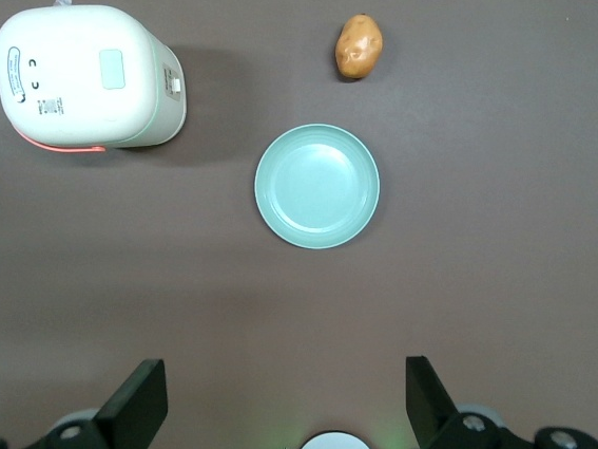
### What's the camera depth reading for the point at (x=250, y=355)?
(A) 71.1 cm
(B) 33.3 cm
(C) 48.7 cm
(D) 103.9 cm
A

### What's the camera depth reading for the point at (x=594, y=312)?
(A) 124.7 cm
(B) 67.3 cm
B

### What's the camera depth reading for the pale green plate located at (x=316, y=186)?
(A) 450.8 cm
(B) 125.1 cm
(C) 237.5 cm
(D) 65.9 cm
D

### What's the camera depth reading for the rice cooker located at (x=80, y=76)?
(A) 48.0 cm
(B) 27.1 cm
A

